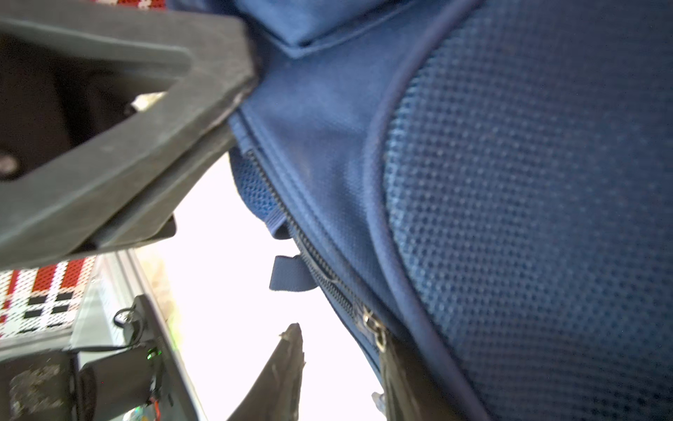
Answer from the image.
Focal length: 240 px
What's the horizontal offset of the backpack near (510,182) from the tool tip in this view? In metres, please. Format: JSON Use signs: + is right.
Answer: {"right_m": 0.041}
